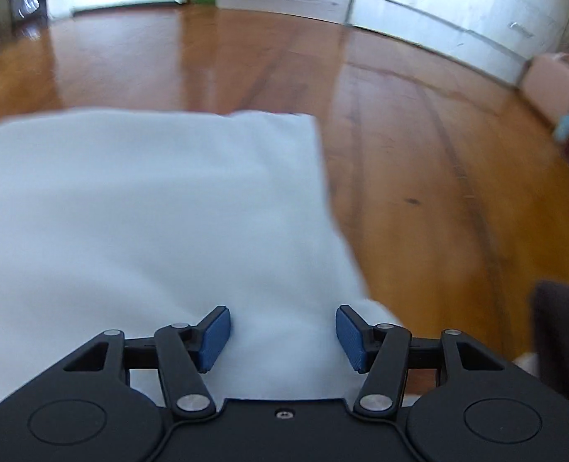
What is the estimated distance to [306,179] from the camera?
303mm

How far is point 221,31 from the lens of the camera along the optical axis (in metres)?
0.687

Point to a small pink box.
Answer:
(554, 76)

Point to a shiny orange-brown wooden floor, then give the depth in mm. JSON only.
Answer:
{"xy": [433, 172], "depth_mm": 352}

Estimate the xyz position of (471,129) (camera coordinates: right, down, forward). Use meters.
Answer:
(0.337, -0.187, 0.469)

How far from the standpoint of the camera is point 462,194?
33.3 cm

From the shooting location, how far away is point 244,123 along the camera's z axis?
365mm

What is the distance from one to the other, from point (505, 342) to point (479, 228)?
135 mm

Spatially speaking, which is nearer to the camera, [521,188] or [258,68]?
[521,188]

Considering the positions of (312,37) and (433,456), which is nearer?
(433,456)

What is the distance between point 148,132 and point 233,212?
175 mm

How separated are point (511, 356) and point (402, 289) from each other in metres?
0.122

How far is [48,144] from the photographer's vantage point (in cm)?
32.1

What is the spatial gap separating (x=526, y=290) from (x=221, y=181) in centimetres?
33.2

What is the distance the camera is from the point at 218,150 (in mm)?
324

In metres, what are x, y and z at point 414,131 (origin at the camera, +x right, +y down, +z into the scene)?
(0.191, -0.149, 0.417)

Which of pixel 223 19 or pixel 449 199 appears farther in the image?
pixel 223 19

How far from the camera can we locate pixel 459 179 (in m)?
0.353

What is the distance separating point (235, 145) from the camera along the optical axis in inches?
13.06
